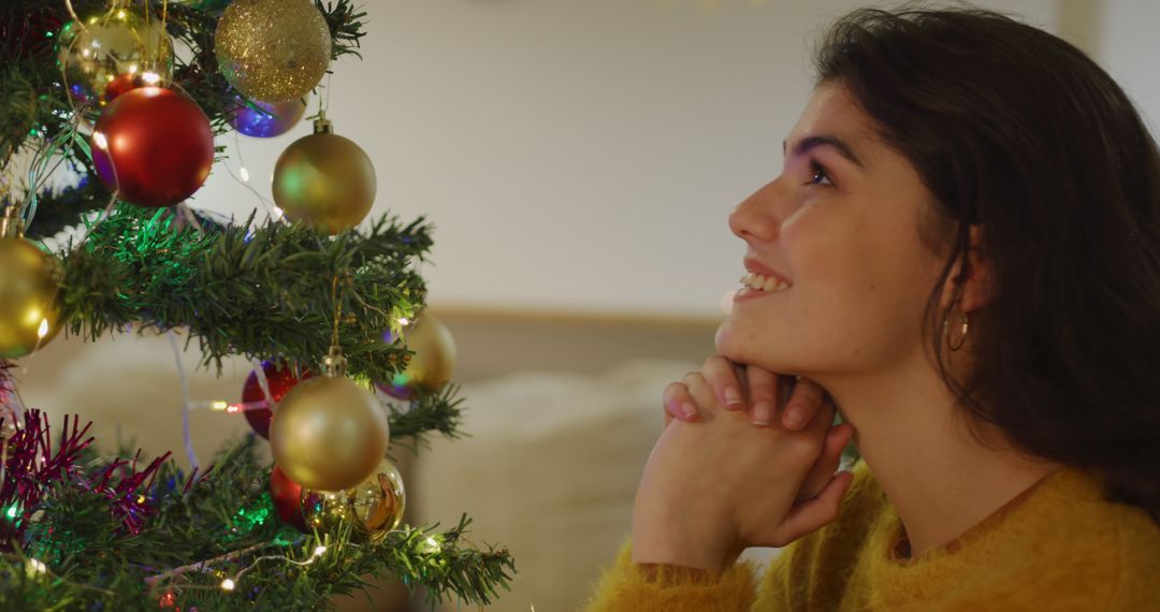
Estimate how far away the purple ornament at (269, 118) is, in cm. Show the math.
Edges: (232, 120), (303, 116)
Real size ≈ 6.1 cm
Size in pixels = √((303 - 232)² + (120 - 116)²) = 71 px
Focal length ≈ 1050 px
Distance = focal length · real size / size in pixels = 1050 · 6.1 / 71 = 90.2 cm
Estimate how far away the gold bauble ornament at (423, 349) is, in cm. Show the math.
Edges: (438, 319), (401, 400)
Real size ≈ 8.7 cm
Size in pixels = √((438 - 401)² + (400 - 319)²) = 89 px
Distance = focal length · real size / size in pixels = 1050 · 8.7 / 89 = 102.6 cm
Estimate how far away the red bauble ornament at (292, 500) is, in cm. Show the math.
Edges: (274, 467), (309, 532)
Real size ≈ 6.2 cm
Size in pixels = √((309 - 274)² + (532 - 467)²) = 74 px
Distance = focal length · real size / size in pixels = 1050 · 6.2 / 74 = 88.0 cm
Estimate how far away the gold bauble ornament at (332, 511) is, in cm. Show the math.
Edges: (302, 510), (356, 510)
Real size ≈ 4.4 cm
Size in pixels = 356 - 302 = 54 px
Distance = focal length · real size / size in pixels = 1050 · 4.4 / 54 = 85.6 cm
